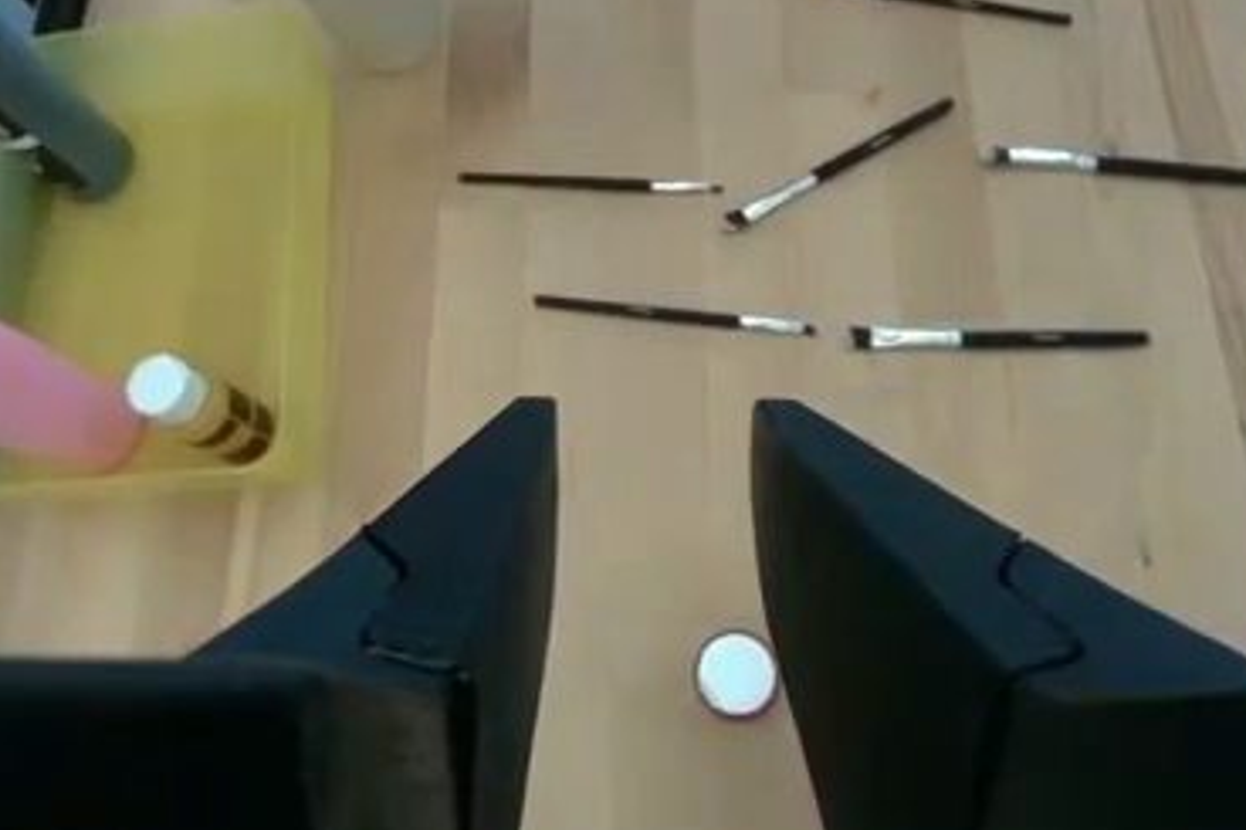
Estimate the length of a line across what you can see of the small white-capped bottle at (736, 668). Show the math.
Real size ≈ 3.0 cm
Opposite edges: (736, 631), (736, 719)
Size in pixels = 719 − 631 = 88 px
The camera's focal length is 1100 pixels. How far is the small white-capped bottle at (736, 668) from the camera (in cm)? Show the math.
Distance = focal length × real size / size in pixels = 1100 × 3.0 / 88 = 37.5 cm
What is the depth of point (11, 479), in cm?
53.3
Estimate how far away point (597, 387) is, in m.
0.542
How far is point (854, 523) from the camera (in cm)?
7.8
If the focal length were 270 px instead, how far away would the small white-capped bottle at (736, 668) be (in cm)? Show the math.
Distance = focal length × real size / size in pixels = 270 × 3.0 / 88 = 9.2 cm
